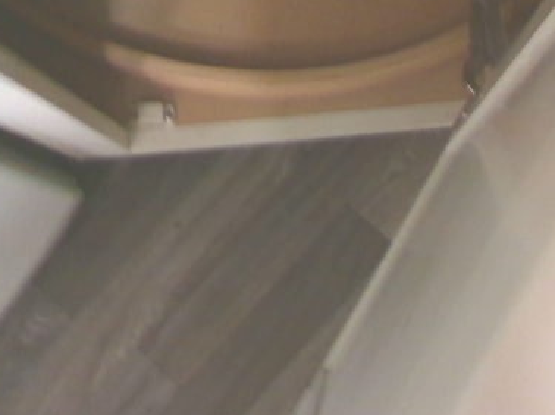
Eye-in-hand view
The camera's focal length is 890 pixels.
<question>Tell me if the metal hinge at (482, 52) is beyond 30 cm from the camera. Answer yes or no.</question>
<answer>Yes</answer>
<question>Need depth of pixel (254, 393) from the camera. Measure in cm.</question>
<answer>Roughly 90.0 cm</answer>
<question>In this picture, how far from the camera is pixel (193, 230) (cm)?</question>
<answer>Roughly 91.8 cm</answer>
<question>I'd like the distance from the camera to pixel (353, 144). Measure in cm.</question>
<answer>Roughly 90.9 cm</answer>
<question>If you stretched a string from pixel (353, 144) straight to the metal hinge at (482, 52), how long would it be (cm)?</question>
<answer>Roughly 21.8 cm</answer>
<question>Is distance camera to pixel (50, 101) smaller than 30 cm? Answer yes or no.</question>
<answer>No</answer>
